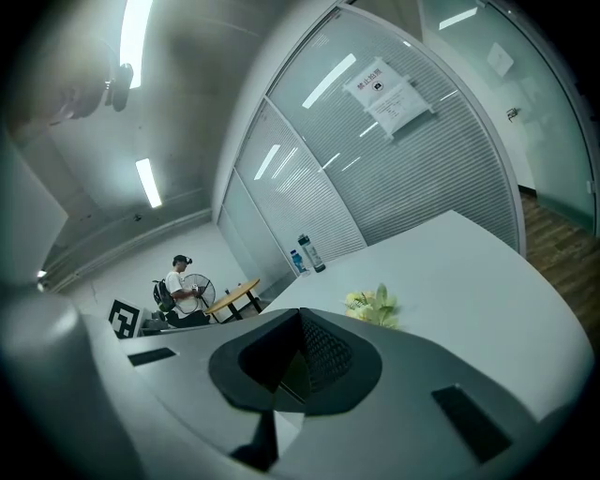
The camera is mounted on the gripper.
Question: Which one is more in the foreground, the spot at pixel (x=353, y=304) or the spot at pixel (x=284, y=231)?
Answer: the spot at pixel (x=353, y=304)

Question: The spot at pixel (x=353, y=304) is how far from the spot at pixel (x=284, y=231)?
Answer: 1.44 m

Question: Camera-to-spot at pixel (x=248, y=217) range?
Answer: 2.15 m

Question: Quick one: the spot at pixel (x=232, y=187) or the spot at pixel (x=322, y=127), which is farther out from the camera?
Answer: the spot at pixel (x=232, y=187)

